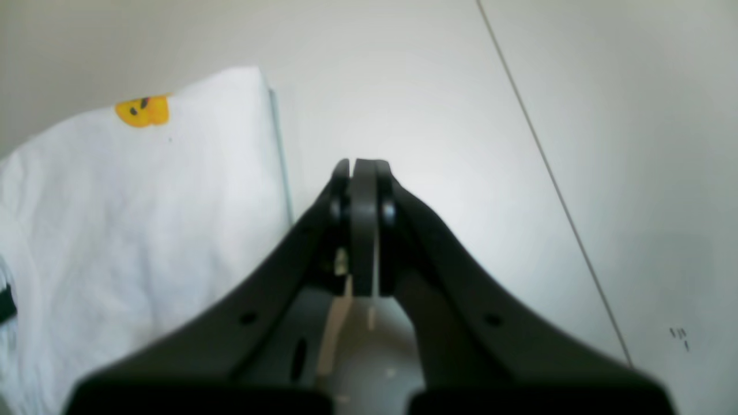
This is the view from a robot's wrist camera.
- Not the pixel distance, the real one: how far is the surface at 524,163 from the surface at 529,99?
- It comes to 4.5 cm.
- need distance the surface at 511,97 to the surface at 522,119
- My estimate is 1.7 cm.
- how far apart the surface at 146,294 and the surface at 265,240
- Straight line: 8.0 cm.
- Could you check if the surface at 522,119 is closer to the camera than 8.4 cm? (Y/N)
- N
